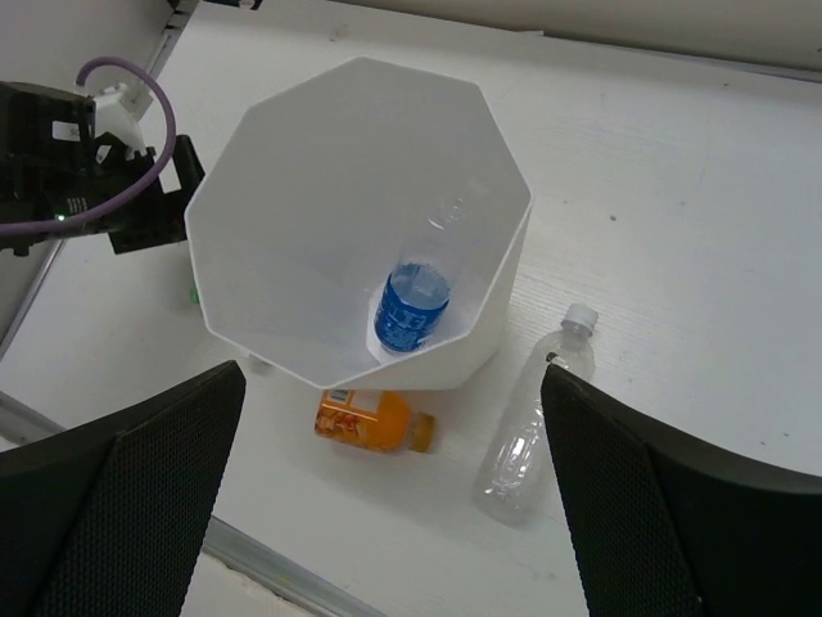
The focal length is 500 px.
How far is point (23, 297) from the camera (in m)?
0.759
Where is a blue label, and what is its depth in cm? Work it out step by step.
Location: (403, 327)
Endpoints: (378, 308), (431, 330)
Span in the image = sqrt((431 - 378)**2 + (330 - 308)**2) = 57 px
Real span ~ 6.0 cm
Depth = focal length * real span / span in the image = 500 * 6.0 / 57 = 52.6 cm
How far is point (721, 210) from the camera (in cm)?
52.9
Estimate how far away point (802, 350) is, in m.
0.479
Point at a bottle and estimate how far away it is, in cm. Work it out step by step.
Location: (375, 420)
Endpoints: (318, 416), (434, 426)
Span in the image = sqrt((434 - 318)**2 + (426 - 416)**2) = 116 px
Real span ~ 11.8 cm
Depth = focal length * real span / span in the image = 500 * 11.8 / 116 = 50.9 cm
